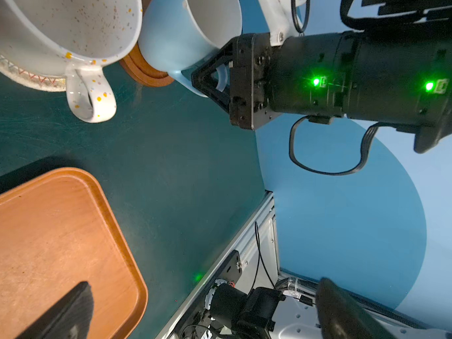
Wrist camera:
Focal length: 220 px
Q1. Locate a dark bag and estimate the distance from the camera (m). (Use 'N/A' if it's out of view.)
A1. N/A

Q2. Can the camera see the cream-white speckled cup right now?
A2. yes

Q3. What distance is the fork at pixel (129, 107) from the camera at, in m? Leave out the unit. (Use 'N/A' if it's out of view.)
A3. N/A

